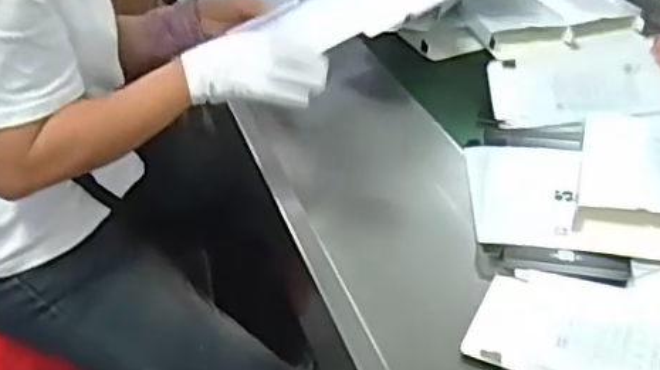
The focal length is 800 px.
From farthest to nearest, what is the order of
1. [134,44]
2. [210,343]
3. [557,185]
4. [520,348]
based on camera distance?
[134,44] > [210,343] > [557,185] > [520,348]

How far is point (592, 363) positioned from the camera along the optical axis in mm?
657

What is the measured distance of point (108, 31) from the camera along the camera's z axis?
40.21 inches

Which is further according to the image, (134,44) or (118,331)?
(134,44)

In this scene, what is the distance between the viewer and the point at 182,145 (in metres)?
1.096

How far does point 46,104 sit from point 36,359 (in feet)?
1.291

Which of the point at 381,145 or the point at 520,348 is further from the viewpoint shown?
the point at 381,145

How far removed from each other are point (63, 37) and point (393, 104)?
20.61 inches

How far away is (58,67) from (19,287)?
0.286 m

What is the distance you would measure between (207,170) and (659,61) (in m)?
0.615

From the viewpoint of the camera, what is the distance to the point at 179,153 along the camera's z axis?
109.5 centimetres

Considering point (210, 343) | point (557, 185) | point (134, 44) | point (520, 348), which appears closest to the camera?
point (520, 348)

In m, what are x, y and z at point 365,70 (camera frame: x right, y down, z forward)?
(0.055, -0.178, 1.223)

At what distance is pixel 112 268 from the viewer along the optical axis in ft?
3.235

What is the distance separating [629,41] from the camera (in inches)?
44.54

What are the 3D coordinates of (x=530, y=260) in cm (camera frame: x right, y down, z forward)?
(19.7, 7.3, 80.1)

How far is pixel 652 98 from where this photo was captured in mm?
989

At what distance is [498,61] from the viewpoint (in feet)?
3.560

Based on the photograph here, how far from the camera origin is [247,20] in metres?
1.080

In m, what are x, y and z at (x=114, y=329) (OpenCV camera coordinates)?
(-0.256, 0.171, 0.953)

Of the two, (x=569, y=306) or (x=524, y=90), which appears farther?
(x=524, y=90)

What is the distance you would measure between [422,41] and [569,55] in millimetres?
214

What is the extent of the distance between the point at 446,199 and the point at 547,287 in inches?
6.97
